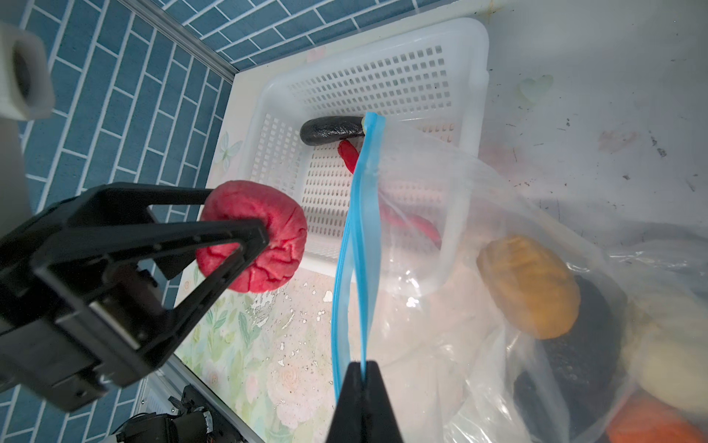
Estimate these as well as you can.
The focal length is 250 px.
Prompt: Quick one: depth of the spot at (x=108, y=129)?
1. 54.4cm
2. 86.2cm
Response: 1.

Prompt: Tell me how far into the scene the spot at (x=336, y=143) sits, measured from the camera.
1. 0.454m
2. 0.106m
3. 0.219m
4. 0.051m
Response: 1.

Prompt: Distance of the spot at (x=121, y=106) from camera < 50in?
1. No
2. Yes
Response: 2.

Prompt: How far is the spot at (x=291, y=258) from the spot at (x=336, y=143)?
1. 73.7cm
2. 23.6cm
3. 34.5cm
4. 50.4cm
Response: 3.

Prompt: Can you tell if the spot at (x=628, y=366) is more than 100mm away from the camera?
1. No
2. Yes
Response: 2.

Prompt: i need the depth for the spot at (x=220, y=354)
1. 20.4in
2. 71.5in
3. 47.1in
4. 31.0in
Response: 1.

